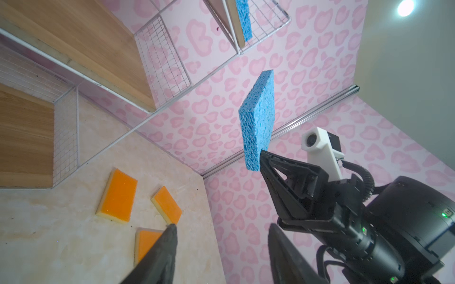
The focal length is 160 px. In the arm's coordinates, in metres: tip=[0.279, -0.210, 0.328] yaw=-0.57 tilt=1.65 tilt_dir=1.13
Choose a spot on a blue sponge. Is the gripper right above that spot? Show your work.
Blue sponge: at (256, 110)
Going straight down, the gripper lands: below the picture
Gap right in the picture ≈ -0.029 m
Gap up in the picture ≈ 0.084 m
Picture right, in the arm's axes = (cos(yaw), sin(yaw)) = (cos(-0.57), sin(-0.57)) = (0.842, -0.540)
Picture up, in the arm's axes = (-sin(yaw), cos(yaw)) = (0.540, 0.842)
Move = gap right · picture right + gap up · picture up = -0.029 · (0.842, -0.540) + 0.084 · (0.540, 0.842) = (0.021, 0.086) m
Target = tip + move = (0.279, -0.210) + (0.021, 0.086) = (0.300, -0.124) m
Distance to move = √(0.021² + 0.086²) = 0.089 m
Lined up (within 0.02 m)? 0.089 ≥ 0.02, so no
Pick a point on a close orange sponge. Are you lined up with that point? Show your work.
Close orange sponge: at (147, 238)
Going straight down, the gripper lands: below the picture
Gap right in the picture ≈ 0.133 m
Gap up in the picture ≈ 0.242 m
Picture right, in the arm's axes = (cos(yaw), sin(yaw)) = (cos(-0.57), sin(-0.57)) = (0.842, -0.540)
Picture up, in the arm's axes = (-sin(yaw), cos(yaw)) = (0.540, 0.842)
Move = gap right · picture right + gap up · picture up = 0.133 · (0.842, -0.540) + 0.242 · (0.540, 0.842) = (0.243, 0.132) m
Target = tip + move = (0.279, -0.210) + (0.243, 0.132) = (0.522, -0.078) m
Distance to move = √(0.243² + 0.132²) = 0.277 m
Lined up (within 0.02 m)? 0.277 ≥ 0.02, so no
